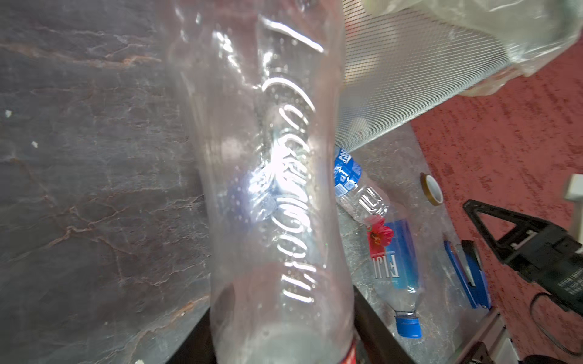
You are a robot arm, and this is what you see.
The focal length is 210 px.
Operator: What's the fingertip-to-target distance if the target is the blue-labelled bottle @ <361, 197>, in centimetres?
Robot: 25cm
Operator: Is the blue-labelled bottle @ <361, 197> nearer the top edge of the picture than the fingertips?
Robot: yes
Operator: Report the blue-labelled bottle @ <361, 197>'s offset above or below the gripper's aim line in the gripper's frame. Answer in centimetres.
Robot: down 7cm
